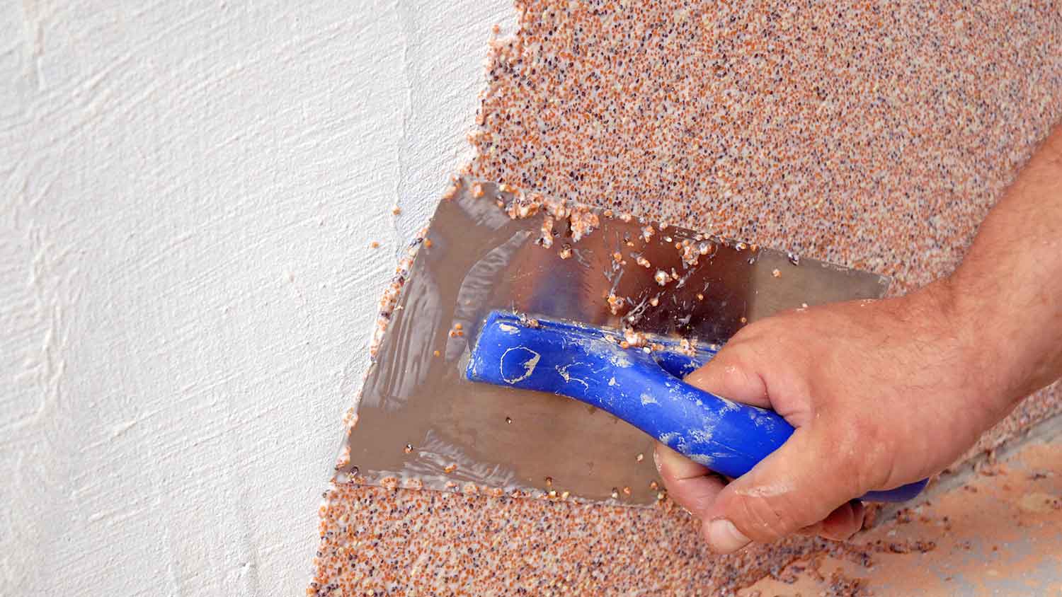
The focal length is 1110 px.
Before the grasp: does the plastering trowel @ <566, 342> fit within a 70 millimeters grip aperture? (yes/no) no
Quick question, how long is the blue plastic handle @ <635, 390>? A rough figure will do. 206 millimeters
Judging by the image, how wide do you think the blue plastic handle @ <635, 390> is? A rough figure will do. 39 millimeters
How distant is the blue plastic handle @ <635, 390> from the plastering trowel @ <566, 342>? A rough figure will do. 39 millimeters
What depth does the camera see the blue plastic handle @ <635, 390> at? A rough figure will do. 498 millimeters
